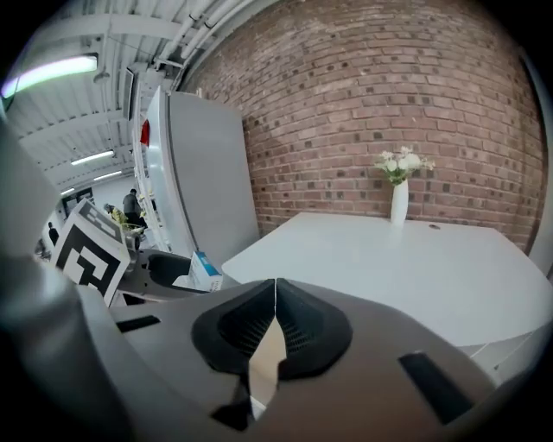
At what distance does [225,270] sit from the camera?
1.190ft

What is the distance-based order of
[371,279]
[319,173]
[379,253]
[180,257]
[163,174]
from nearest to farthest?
[180,257] → [371,279] → [379,253] → [163,174] → [319,173]

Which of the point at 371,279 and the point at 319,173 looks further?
the point at 319,173

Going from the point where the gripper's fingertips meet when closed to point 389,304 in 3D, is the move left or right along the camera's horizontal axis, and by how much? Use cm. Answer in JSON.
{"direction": "right", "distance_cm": 23.1}

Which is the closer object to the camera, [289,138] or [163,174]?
[163,174]

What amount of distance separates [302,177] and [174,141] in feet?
2.248

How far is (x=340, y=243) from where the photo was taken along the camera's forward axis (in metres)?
0.436

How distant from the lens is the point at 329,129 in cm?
57.1

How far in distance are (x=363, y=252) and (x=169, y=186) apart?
78.5 cm

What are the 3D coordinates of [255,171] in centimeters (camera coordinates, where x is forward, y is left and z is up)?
(91.5, 17.4, 33.4)

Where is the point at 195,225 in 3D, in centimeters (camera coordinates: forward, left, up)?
(58.3, 41.3, -4.3)

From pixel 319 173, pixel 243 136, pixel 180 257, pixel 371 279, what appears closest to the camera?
pixel 180 257

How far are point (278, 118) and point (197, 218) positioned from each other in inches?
28.96

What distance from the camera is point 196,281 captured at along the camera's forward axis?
6.22 inches

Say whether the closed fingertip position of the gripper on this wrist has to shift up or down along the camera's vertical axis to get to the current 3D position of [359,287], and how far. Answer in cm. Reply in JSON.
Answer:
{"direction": "down", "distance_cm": 10.8}

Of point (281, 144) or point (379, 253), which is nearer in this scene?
point (379, 253)

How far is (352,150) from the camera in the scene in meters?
0.554

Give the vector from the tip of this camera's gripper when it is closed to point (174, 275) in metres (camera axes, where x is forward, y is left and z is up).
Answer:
(0.063, 0.165, -0.043)

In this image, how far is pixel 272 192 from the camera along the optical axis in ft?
2.943

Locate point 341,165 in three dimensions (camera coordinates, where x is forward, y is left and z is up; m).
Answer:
(0.607, -0.319, 0.265)

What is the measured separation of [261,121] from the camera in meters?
0.750

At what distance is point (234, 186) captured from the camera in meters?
0.776

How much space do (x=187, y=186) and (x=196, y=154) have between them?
6.73 inches

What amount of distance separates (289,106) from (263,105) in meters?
0.199

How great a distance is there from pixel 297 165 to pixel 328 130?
0.256 metres

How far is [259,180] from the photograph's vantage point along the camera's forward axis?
0.923 meters

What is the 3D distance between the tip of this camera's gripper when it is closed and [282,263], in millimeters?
283
